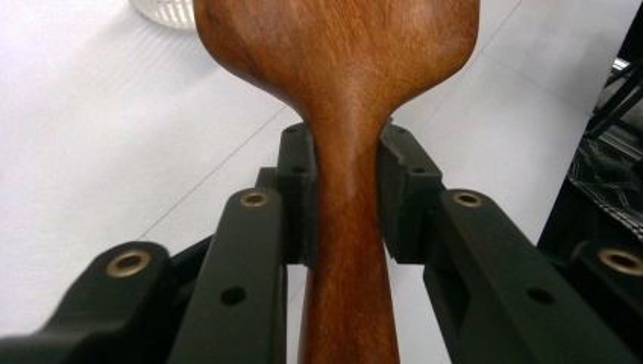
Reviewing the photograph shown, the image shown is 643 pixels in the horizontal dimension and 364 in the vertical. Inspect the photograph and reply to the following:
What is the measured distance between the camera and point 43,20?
10.33 inches

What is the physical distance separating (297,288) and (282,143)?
11.6cm

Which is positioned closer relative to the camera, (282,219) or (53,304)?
(282,219)

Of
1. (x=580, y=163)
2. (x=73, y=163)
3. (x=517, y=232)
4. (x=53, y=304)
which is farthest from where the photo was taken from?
(x=580, y=163)

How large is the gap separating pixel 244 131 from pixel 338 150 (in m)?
0.149

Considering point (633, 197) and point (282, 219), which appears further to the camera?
point (633, 197)

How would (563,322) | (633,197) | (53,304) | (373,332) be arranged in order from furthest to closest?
(633,197), (53,304), (373,332), (563,322)

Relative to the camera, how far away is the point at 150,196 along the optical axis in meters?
0.207

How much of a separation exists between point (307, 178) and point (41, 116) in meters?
0.239

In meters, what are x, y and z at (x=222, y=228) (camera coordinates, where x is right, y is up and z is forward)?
(-0.021, -0.010, 0.070)

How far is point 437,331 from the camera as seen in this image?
18.9 cm

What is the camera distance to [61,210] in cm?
19.7

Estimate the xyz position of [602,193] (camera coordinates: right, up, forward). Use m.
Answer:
(0.236, -0.010, 0.271)

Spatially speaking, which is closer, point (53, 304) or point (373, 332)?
point (373, 332)

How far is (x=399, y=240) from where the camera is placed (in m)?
0.089

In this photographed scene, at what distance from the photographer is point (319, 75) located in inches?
4.08

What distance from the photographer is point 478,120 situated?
264 millimetres

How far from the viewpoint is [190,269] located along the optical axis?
2.94 inches

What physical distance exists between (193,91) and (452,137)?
0.201 metres

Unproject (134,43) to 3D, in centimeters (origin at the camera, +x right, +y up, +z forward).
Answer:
(-14.9, 11.1, 26.2)

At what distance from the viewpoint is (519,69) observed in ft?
0.979

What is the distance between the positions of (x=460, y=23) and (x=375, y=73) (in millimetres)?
34

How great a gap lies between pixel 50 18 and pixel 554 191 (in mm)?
417
